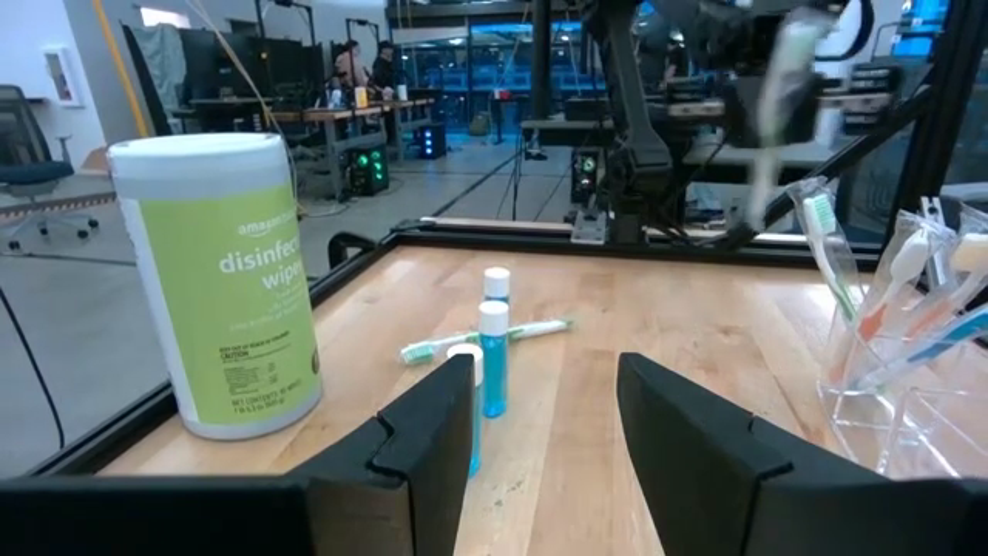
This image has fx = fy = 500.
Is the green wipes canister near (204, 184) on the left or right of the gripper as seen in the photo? Left
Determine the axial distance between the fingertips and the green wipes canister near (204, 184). 0.216 m
